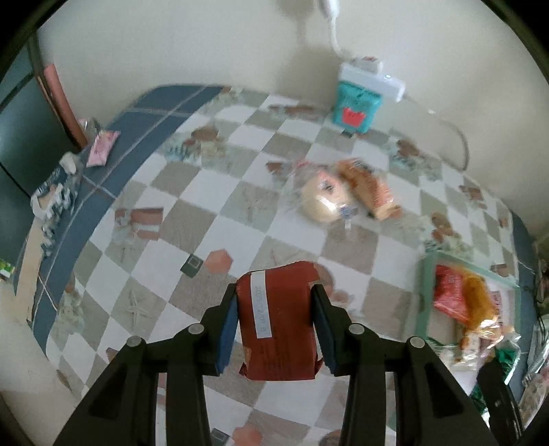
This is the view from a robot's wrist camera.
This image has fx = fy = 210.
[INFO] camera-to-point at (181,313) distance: 201 mm.
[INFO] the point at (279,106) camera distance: 372 mm.
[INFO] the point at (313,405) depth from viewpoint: 161 mm.
